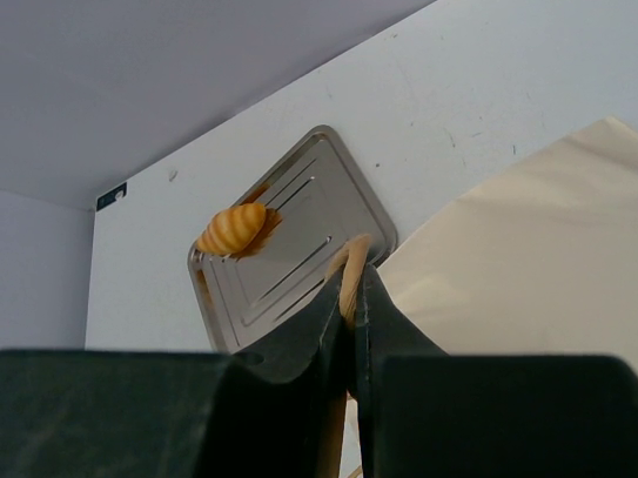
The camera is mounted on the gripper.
### Tell me how wide the croissant located at (233, 227) is. In centimeters, please.
That'd be about 7.2 cm.

### Compute the norm of the vector from the paper bag located at (599, 247) to the croissant located at (233, 227). In centimeters, please.
About 50.9 cm apart.

### the paper bag or the croissant located at (233, 227) nearer to camera
The closer one is the paper bag.

### What's the physical length of the croissant located at (233, 227), in centimeters?
close to 10.3 cm

